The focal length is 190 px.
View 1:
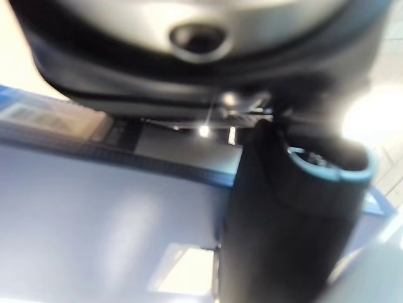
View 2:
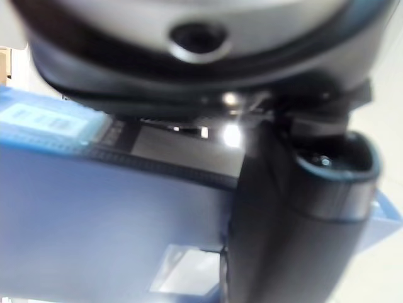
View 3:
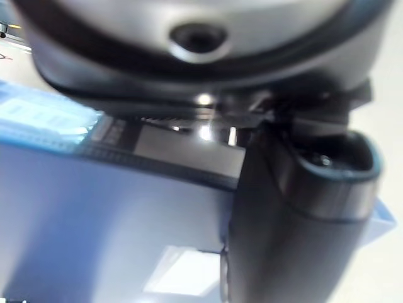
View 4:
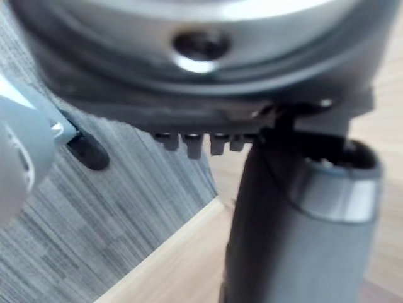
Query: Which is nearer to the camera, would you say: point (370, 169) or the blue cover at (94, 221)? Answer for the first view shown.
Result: Point (370, 169)
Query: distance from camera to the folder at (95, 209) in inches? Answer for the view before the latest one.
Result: 3.3 inches
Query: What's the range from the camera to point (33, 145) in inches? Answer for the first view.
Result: 2.6 inches
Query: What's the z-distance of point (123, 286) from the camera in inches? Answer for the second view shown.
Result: 4.9 inches
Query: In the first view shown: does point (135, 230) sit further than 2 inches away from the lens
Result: Yes
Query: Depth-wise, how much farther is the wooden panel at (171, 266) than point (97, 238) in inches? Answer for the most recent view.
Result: 3.5 inches
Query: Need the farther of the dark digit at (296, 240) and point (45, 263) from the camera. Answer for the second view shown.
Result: Point (45, 263)
